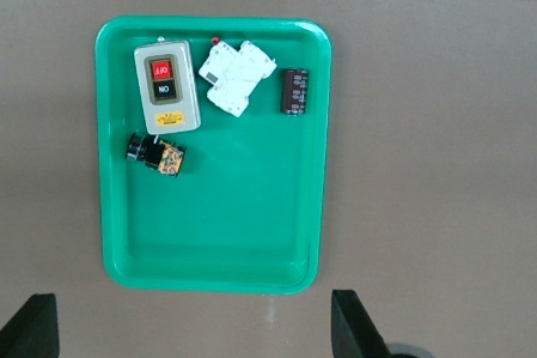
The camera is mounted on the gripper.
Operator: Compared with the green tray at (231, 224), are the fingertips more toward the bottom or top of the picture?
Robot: bottom
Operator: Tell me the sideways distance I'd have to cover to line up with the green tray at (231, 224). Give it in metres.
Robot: right by 0.016
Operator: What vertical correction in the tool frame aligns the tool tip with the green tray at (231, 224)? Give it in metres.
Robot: down by 0.100
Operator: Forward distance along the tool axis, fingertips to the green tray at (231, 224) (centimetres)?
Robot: 41.4
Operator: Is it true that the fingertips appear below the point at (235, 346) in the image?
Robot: no
